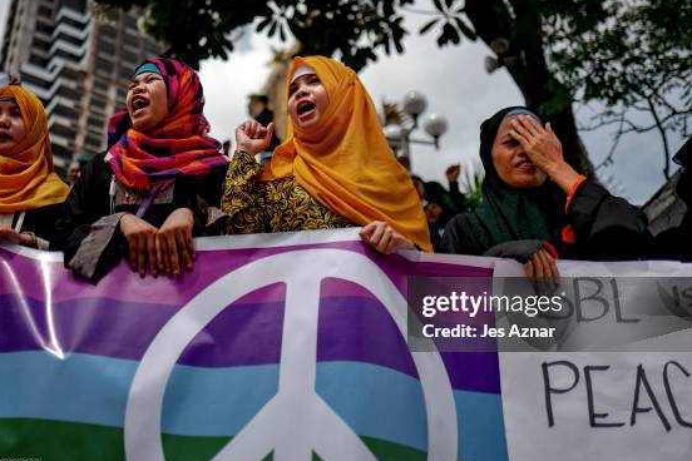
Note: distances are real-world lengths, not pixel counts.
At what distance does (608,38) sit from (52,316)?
4.79m

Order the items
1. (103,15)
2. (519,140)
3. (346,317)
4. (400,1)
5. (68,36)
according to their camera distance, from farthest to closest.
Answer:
(68,36) → (103,15) → (400,1) → (519,140) → (346,317)

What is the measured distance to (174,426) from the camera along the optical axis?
1.65m

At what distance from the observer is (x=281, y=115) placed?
44.3 metres

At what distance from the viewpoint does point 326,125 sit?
2.28m

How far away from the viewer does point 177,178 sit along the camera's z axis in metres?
2.09

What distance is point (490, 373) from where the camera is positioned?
5.76 ft

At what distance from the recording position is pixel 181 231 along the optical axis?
73.6 inches

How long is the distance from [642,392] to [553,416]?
26 cm

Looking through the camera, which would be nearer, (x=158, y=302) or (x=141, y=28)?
(x=158, y=302)

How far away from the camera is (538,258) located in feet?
6.12

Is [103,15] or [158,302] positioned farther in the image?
[103,15]

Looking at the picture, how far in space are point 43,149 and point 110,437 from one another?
54.5 inches

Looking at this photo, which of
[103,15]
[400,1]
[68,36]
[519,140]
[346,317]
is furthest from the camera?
[68,36]

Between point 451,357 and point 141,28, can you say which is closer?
point 451,357

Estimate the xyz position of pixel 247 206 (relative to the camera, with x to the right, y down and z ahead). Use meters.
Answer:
(-0.32, -0.08, 2.07)

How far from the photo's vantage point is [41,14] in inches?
2809

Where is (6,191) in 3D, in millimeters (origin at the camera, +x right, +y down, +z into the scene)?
(-1245, -145, 2301)

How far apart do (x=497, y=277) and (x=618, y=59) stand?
13.3 feet

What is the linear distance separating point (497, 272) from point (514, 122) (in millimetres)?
628

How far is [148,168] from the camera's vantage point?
209 centimetres

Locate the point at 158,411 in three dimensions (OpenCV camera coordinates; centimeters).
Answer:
(-50, 48, 166)

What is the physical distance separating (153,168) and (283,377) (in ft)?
2.86
